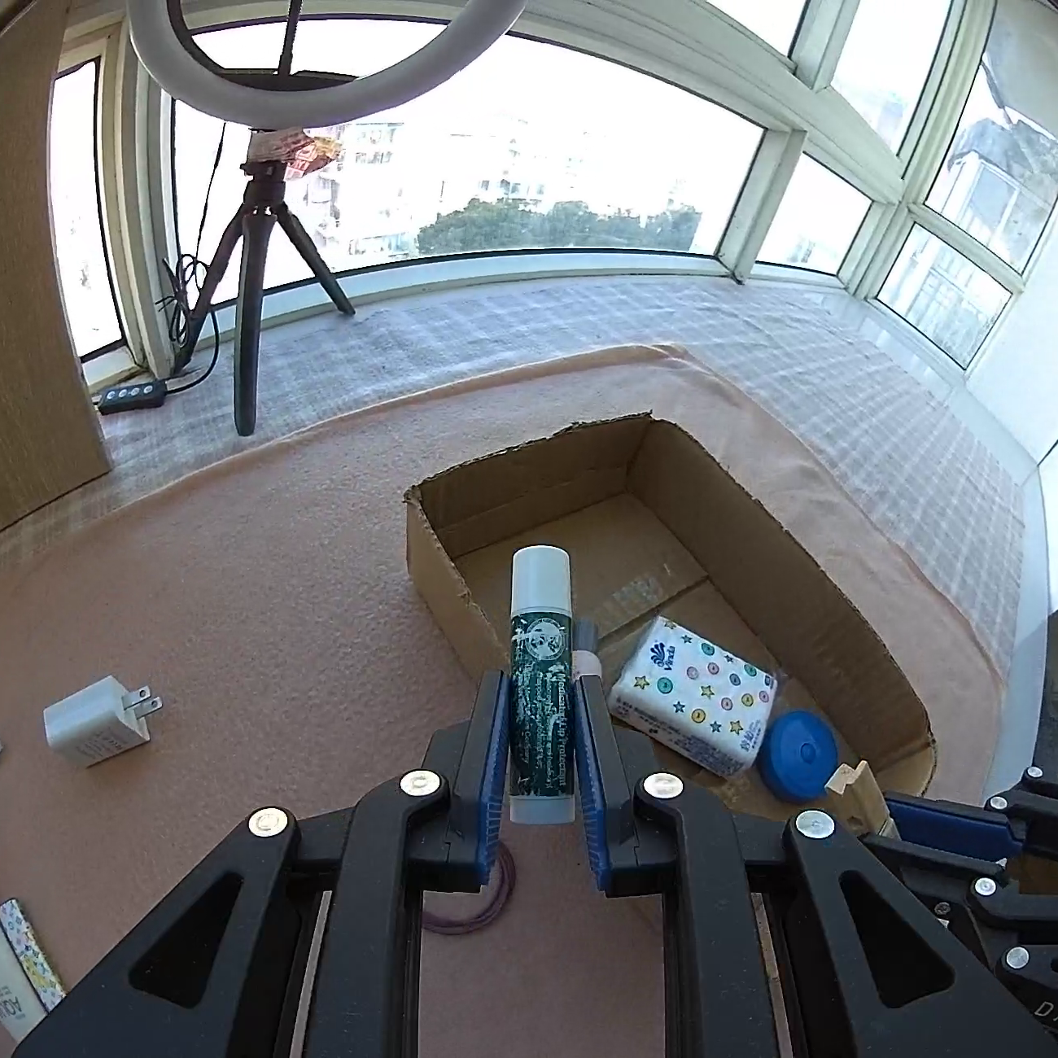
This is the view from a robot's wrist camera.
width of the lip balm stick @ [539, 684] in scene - 14 mm
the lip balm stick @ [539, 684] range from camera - 115 mm
